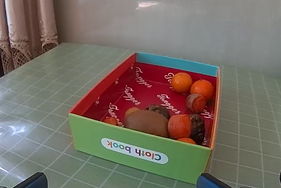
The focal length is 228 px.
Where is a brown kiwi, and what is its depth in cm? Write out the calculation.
Position in the image: (146, 123)
Endpoints: (125, 116), (167, 126)
Size in the image = √((167 - 125)² + (126 - 116)²) = 43 px
Real size ≈ 5.4 cm
Depth = focal length · real size / size in the image = 228 · 5.4 / 43 = 28.6 cm
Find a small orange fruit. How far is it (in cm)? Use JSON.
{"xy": [179, 126], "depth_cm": 26.9}
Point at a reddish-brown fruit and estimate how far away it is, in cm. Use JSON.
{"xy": [196, 102], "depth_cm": 35.2}
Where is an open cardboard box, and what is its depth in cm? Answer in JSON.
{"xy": [138, 149], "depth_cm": 24.8}
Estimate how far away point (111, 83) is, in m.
0.36
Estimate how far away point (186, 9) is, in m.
0.56
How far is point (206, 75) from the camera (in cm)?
40.4
